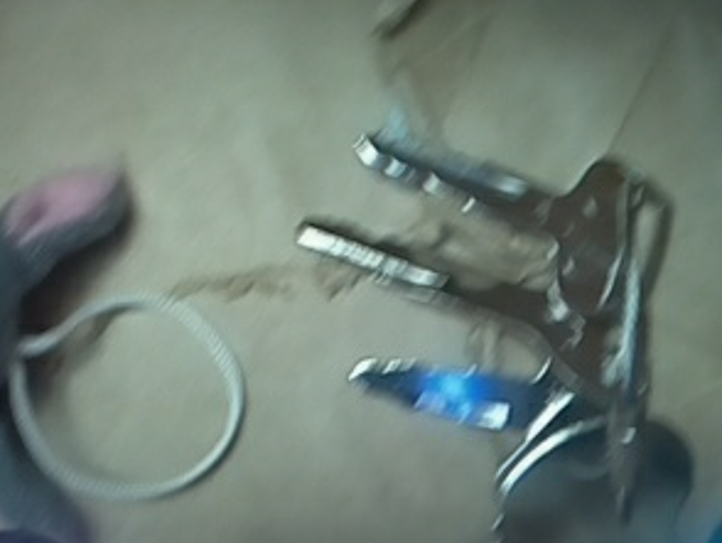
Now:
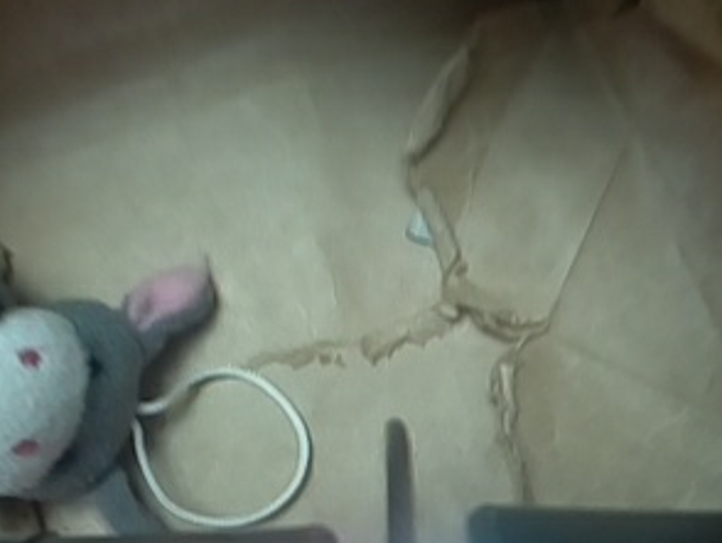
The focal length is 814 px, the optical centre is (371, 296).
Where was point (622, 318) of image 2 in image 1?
[655, 251]
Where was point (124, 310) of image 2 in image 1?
out of view
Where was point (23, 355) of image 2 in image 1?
out of view
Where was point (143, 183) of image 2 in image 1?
[45, 57]
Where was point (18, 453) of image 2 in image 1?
out of view
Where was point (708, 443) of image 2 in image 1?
out of view
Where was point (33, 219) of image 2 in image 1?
out of view
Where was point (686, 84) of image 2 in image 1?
out of view
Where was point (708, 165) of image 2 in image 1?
out of view
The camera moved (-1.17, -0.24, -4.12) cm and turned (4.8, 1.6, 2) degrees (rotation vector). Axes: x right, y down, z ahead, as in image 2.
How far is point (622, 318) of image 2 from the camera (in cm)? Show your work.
Match in image 1: (655, 251)
Lens distortion: small
With the camera's turn undone = (655, 251) rotated by (-4.8, -1.6, -2) degrees = (629, 310)
Disparity in y = 310 - 318 = -8 px, too small to triangulate
Estimated depth ~ 18.5 cm
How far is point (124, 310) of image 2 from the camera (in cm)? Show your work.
Match in image 1: out of view, so can't triangulate
Estimated depth ~ 16.6 cm
